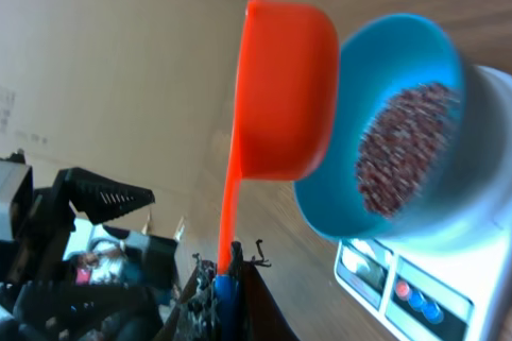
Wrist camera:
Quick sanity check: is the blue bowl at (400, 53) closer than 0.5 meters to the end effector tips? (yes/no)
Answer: Yes
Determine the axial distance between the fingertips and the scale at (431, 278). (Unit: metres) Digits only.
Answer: 0.120
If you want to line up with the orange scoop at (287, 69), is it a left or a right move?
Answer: right
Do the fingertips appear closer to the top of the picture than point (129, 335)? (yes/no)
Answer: Yes
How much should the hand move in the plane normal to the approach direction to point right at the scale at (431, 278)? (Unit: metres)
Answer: right: 0.143, down: 0.117
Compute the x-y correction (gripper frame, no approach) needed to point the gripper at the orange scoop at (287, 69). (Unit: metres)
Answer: right: 0.015, up: 0.051
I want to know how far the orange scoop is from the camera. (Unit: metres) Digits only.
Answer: 0.102
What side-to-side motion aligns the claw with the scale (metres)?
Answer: right: 0.143
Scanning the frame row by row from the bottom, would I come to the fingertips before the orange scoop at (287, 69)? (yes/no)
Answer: Yes
